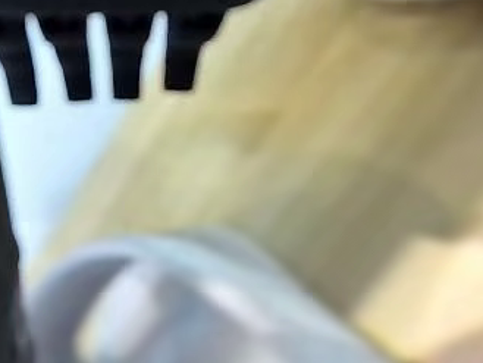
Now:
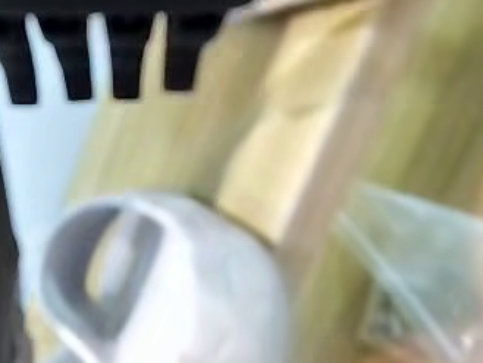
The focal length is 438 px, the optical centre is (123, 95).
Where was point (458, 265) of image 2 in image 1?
out of view
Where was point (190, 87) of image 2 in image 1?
on the gripper
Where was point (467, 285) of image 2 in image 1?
out of view
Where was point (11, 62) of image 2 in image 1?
on the gripper
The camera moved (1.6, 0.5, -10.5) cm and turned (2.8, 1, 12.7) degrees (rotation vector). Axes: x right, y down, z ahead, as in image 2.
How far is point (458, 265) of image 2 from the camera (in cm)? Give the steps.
Same point in image 1: out of view, so can't triangulate
Depth by eye ≈ 25.3 cm
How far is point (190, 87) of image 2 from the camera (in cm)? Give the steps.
Same point in image 1: it moves with the camera, so can't triangulate
Depth by eye ≈ 12.3 cm
